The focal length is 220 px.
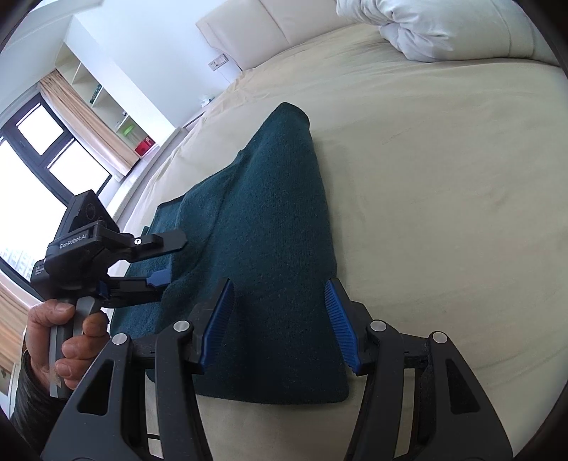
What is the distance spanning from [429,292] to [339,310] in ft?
0.220

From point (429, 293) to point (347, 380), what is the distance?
7.0 cm

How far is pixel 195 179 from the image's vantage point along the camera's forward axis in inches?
15.40

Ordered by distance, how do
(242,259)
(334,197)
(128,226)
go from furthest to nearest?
(128,226)
(334,197)
(242,259)

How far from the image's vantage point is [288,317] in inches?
4.65

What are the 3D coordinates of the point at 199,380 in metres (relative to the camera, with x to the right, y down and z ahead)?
(-0.052, 0.101, 0.113)

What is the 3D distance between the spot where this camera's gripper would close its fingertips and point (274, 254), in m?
0.023

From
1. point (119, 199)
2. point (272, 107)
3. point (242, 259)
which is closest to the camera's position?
point (242, 259)

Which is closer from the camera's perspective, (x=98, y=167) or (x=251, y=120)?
(x=251, y=120)

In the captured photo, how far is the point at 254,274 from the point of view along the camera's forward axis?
140mm

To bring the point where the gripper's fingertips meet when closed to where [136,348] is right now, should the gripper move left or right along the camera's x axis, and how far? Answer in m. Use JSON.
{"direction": "left", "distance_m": 0.054}

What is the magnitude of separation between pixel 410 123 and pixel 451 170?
0.087 meters

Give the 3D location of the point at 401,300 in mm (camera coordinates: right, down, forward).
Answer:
(75, 44, 114)

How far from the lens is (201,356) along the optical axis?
2.41 inches

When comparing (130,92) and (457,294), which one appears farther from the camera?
(130,92)

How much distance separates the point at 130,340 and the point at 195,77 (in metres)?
2.175

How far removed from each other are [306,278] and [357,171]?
0.121 meters

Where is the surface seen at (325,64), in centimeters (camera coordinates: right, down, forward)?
(14.3, -49.2, 51.4)

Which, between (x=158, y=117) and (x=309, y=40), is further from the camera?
(x=158, y=117)

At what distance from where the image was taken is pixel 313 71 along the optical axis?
0.500 meters

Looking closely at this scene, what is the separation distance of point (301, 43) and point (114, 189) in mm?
2235

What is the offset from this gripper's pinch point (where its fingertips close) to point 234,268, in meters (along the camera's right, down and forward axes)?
(-0.031, -0.008, 0.021)

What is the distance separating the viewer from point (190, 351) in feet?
0.208

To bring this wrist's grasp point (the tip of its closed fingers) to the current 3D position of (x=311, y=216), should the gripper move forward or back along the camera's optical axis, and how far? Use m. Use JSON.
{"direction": "forward", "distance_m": 0.026}

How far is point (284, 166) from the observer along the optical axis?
179mm

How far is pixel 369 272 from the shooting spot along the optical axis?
0.448 feet

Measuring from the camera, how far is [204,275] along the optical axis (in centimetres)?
17.0
